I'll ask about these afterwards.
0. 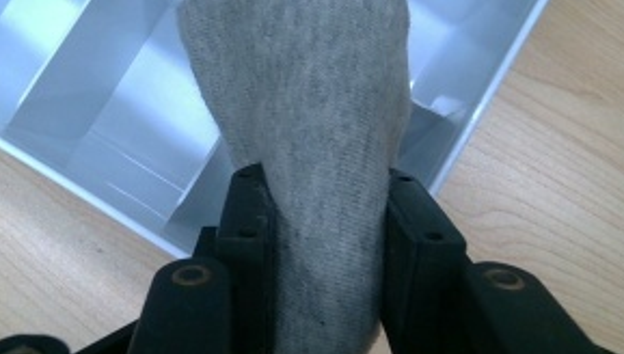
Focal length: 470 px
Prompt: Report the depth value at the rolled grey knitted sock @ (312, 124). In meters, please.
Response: 0.083 metres

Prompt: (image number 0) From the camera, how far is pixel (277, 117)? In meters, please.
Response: 0.086 metres

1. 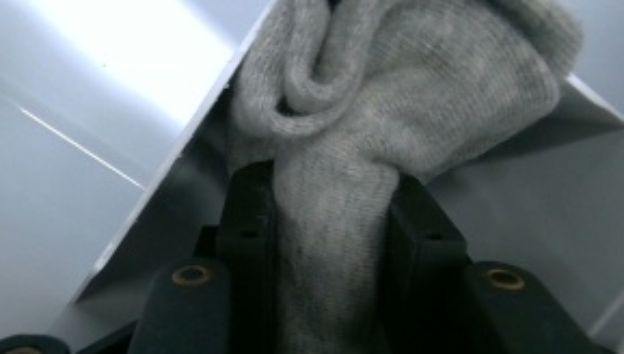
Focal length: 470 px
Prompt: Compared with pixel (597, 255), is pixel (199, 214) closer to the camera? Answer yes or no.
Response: no

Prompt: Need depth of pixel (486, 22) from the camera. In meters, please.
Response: 0.074 metres

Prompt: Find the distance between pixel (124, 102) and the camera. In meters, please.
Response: 0.121 metres

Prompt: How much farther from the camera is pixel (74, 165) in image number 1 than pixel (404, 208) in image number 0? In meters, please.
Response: 0.029 metres

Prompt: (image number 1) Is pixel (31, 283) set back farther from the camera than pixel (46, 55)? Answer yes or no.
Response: no

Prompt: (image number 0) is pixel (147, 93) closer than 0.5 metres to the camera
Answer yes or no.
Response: yes

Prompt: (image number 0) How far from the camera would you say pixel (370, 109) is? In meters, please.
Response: 0.084 metres

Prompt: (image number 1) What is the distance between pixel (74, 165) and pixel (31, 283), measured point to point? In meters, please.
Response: 0.049 metres

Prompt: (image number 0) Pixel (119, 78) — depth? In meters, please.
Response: 0.202 metres

